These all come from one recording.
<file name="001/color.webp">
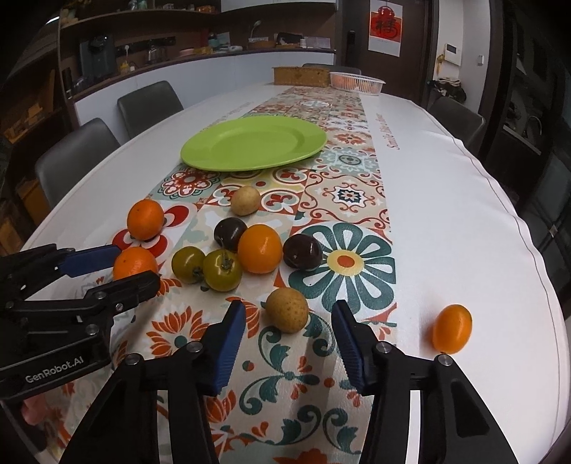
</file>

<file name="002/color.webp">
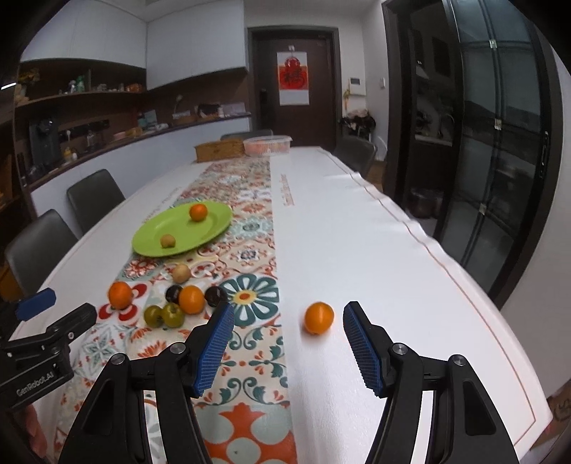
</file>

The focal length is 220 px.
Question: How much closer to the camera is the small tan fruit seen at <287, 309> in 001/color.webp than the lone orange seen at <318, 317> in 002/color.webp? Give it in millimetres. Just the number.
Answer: 88

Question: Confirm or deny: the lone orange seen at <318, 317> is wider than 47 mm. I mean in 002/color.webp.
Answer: no

